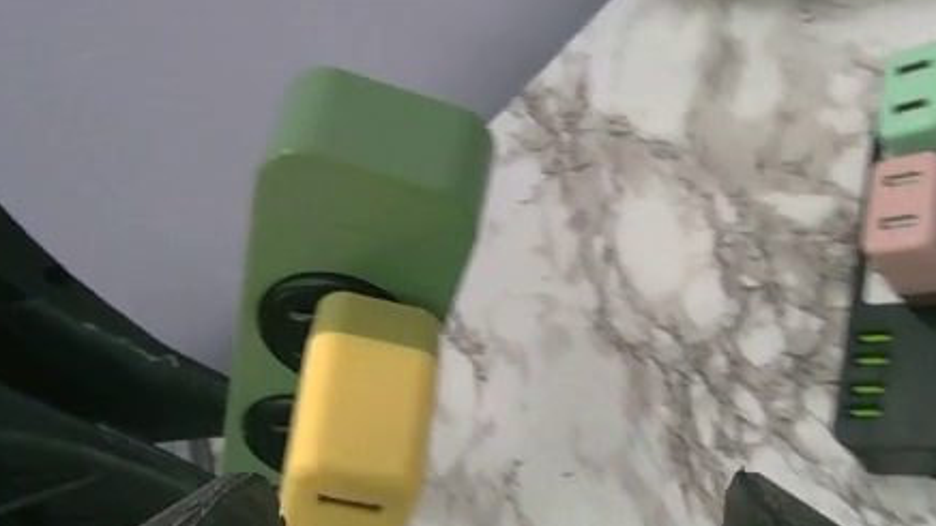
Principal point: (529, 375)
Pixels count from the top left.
- From the gripper's fingertips, what is the position of the yellow plug, in centimetres? Axes: x right, y down, z forward.
= (-2.8, -0.3, 3.0)
- Relative to the point where the closed fingertips meet, find the position of the green power strip along the camera axes x right, y down, z forward. Give the answer in centimetres.
= (-2.6, -5.4, 3.3)
